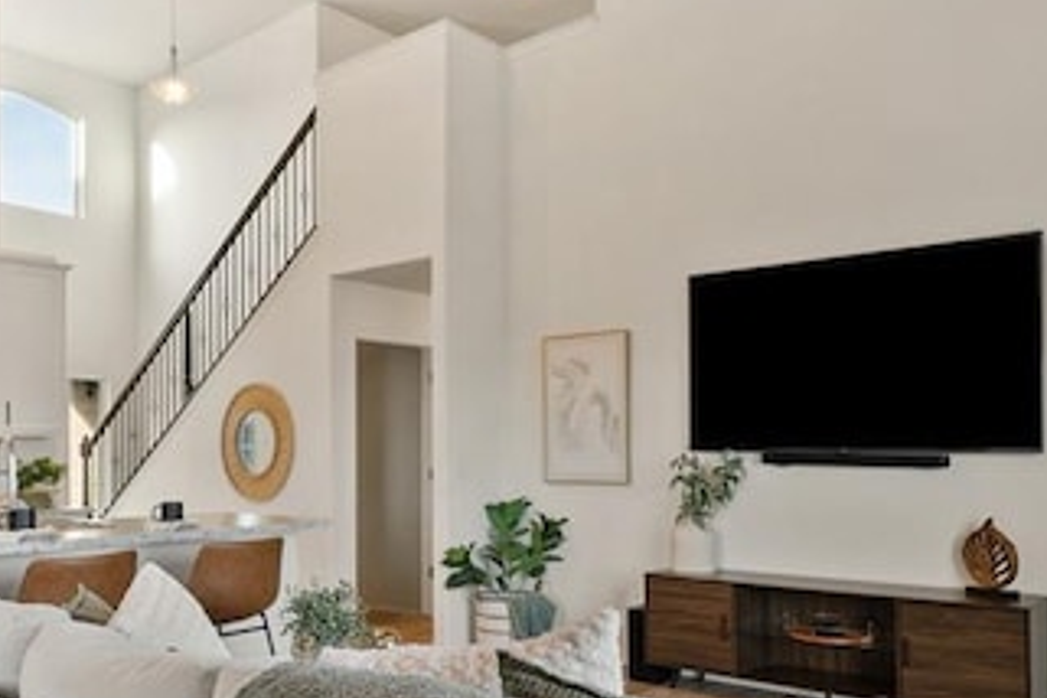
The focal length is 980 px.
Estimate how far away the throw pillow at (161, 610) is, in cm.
220.9
